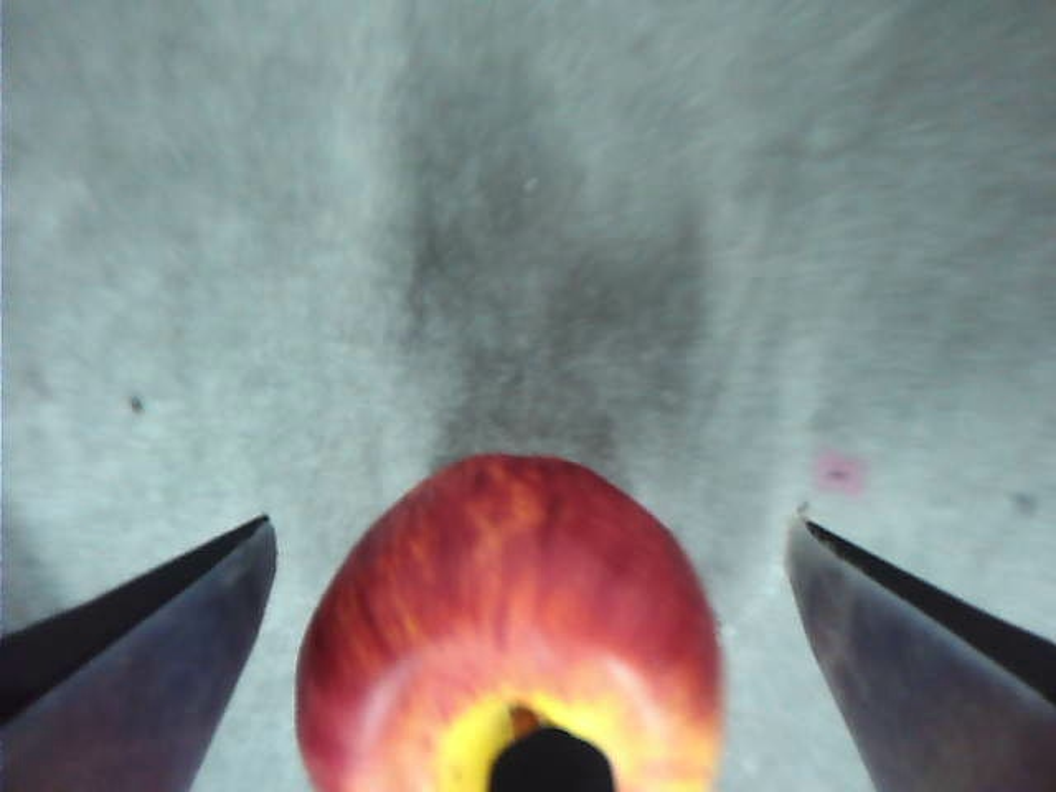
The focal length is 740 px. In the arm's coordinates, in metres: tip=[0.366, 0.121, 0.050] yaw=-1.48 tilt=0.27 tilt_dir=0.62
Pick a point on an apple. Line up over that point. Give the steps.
Apple: pixel (509, 634)
Going straight down, the gripper lands at: (540, 537)
Error right in the image ≈ 0.000 m
Error up in the image ≈ -0.004 m
Image right, in the arm's axes = (cos(yaw), sin(yaw)) = (cos(-1.48), sin(-1.48)) = (0.091, -0.996)
Image up, in the arm's axes = (-sin(yaw), cos(yaw)) = (0.996, 0.091)
Move = error right · image right + error up · image up = 0.000 · (0.091, -0.996) + (-0.004) · (0.996, 0.091) = (-0.004, 0.000) m
New position = tip + move = (0.366, 0.121) + (-0.004, 0.000) = (0.362, 0.121) m
Length of the move = √((-0.004)² + 0.000²) = 0.004 m
Already lined up (within 0.02 m)? 0.004 < 0.02, so yes
